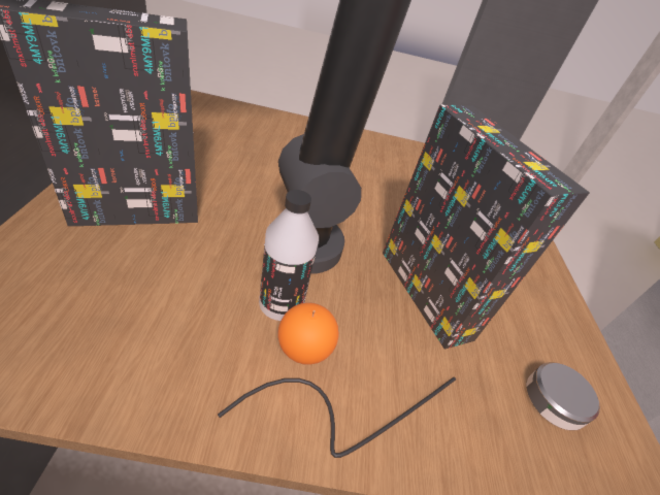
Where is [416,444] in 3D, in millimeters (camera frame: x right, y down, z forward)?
(103, 236, 458)

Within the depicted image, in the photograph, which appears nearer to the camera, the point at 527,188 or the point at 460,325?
the point at 527,188

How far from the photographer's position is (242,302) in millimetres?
563

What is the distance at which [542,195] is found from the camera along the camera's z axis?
39.1cm

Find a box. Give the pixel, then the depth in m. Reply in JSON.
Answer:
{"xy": [474, 222], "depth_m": 0.482}

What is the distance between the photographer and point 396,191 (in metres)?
0.869

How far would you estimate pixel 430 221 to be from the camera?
563 millimetres

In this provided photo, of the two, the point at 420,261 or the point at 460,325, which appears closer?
the point at 460,325

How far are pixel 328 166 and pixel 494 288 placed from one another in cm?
26.7

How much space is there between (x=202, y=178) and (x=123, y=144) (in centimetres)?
22.8

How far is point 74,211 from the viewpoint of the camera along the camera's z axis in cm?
59.2

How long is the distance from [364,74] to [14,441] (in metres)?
0.988

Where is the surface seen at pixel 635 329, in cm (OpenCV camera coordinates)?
(103.3, 27.7, 129.2)

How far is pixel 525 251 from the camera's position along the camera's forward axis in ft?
1.457

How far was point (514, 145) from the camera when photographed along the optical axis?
1.505 feet

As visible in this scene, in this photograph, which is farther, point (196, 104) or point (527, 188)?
point (196, 104)

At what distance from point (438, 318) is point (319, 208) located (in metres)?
0.241

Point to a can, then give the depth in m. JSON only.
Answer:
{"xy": [562, 396], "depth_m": 0.505}

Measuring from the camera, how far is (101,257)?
575 mm
